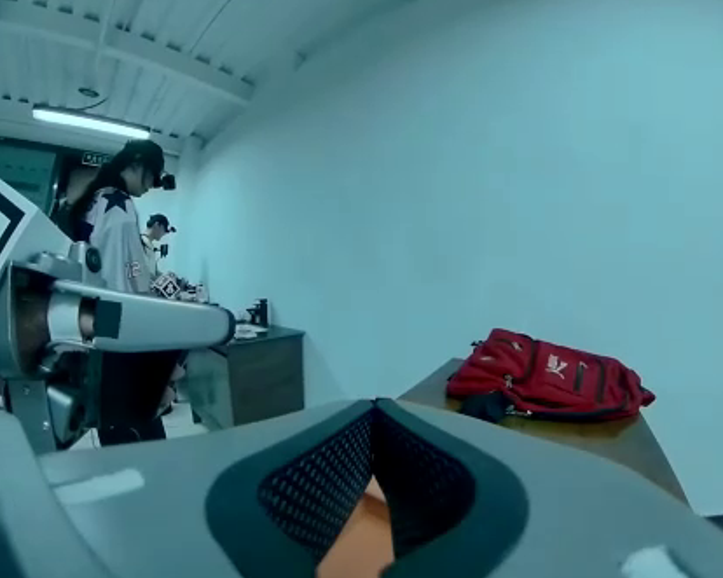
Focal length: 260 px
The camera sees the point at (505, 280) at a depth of 34.8 in.
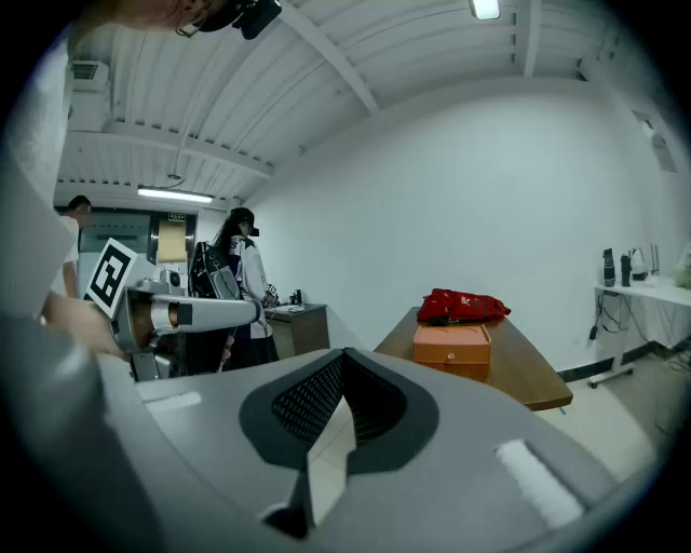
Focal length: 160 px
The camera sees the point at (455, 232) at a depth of 41.5 in.
